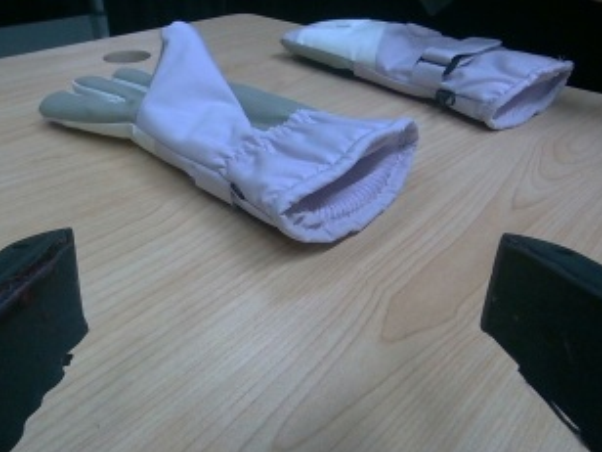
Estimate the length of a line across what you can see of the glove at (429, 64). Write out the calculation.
Actual span ≈ 21.7 cm
Opposite edges: (303, 27), (551, 101)
Apparent span = √((551 − 303)² + (101 − 27)²) = 259 px
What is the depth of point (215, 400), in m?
0.14
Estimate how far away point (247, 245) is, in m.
0.20
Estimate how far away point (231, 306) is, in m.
0.17
